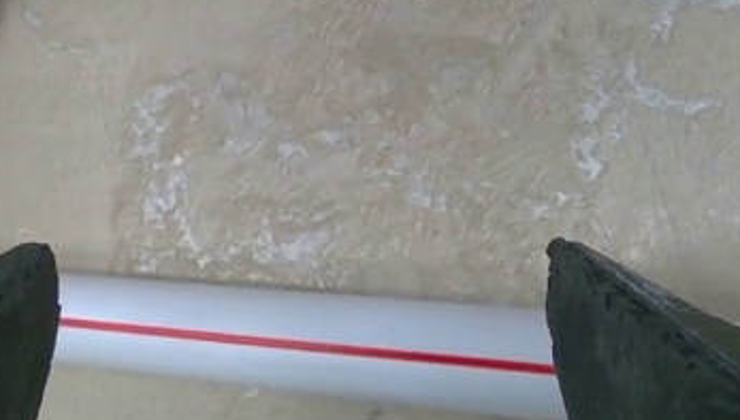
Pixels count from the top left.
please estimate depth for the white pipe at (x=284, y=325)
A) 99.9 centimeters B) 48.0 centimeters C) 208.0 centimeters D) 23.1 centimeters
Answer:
D) 23.1 centimeters
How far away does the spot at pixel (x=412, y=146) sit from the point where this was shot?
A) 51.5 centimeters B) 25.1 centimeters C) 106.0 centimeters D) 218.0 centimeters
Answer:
B) 25.1 centimeters
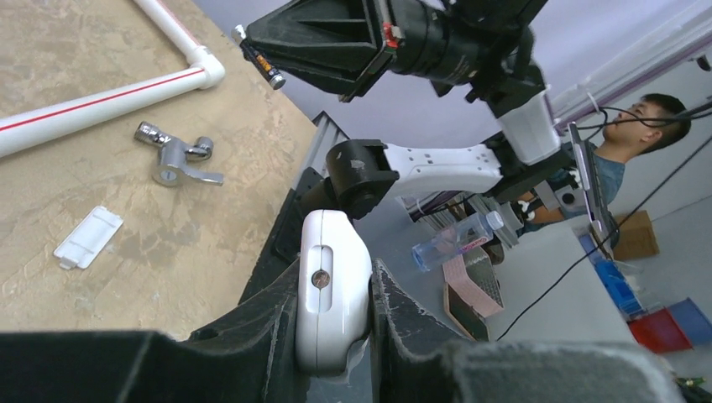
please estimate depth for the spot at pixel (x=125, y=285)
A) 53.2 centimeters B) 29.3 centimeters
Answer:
B) 29.3 centimeters
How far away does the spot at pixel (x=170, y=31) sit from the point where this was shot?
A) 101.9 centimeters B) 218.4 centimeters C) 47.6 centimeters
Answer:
C) 47.6 centimeters
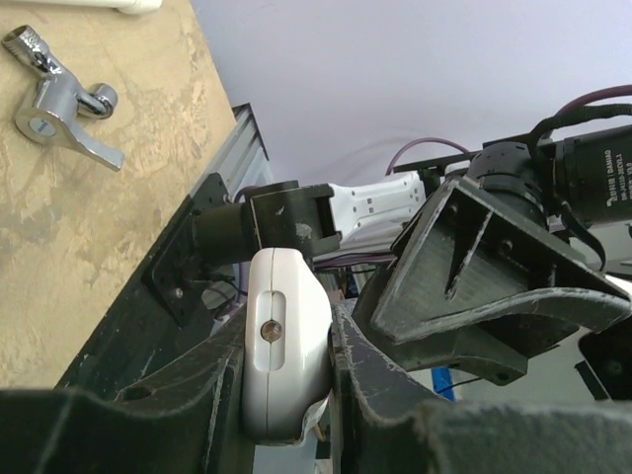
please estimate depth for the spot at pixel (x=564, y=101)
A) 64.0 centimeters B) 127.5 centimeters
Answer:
A) 64.0 centimeters
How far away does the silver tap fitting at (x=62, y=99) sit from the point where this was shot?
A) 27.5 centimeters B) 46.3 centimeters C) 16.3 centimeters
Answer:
A) 27.5 centimeters
